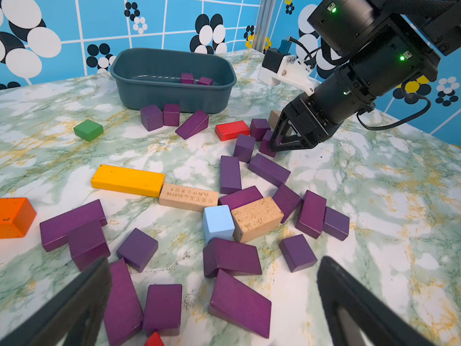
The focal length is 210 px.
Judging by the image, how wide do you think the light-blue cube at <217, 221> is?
1.4 inches.

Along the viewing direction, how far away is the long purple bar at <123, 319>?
7.1 inches.

